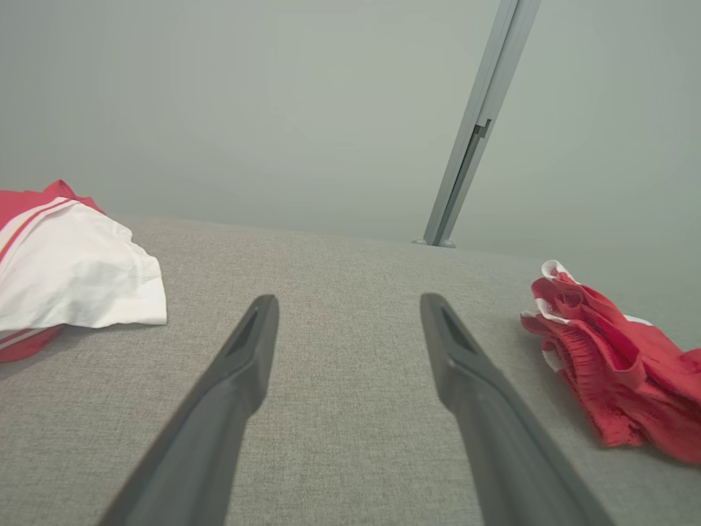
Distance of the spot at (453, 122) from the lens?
67.1 cm
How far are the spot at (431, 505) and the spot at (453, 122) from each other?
64.2 cm
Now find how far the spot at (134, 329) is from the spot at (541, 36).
74.4 cm
